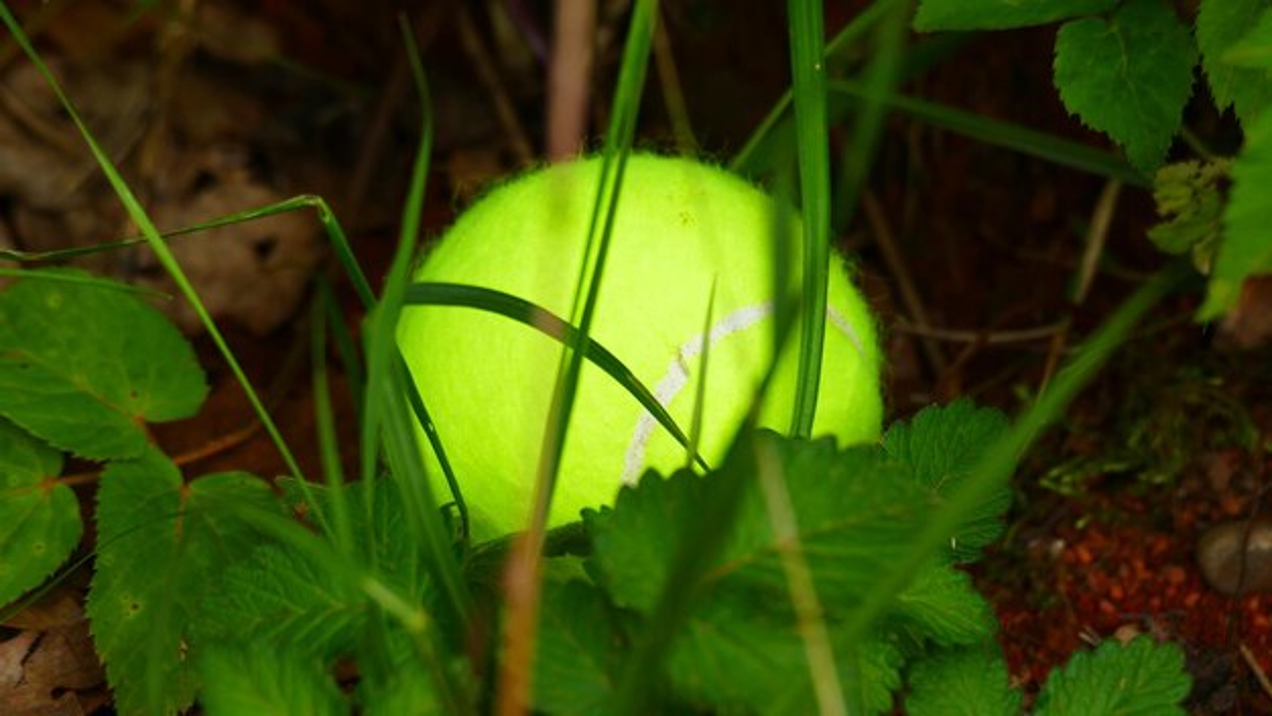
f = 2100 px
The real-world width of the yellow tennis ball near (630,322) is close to 6.4 centimetres.
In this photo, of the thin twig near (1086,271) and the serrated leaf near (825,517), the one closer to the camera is the serrated leaf.
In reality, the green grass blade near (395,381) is 0.4 centimetres wide.
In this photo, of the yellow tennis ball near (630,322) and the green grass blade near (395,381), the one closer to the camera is the green grass blade.
